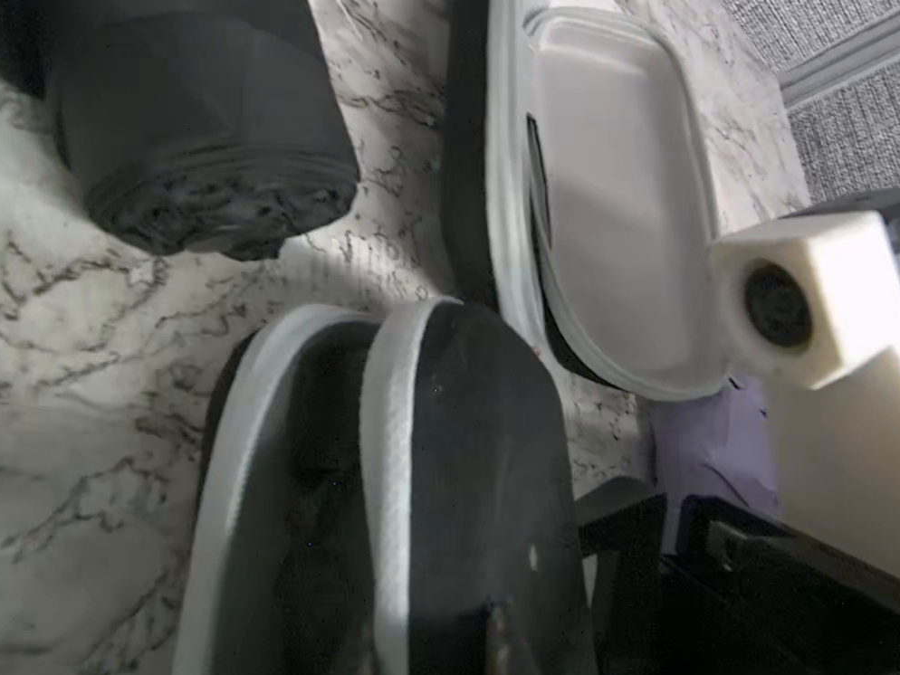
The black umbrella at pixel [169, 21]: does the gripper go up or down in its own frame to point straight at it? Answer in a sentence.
For pointing at the black umbrella at pixel [169, 21], the required vertical shift in the gripper's frame is up.
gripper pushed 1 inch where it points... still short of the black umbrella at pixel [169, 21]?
yes
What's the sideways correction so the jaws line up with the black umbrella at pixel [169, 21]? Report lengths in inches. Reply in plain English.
For the black umbrella at pixel [169, 21]: 1.7 inches to the left.
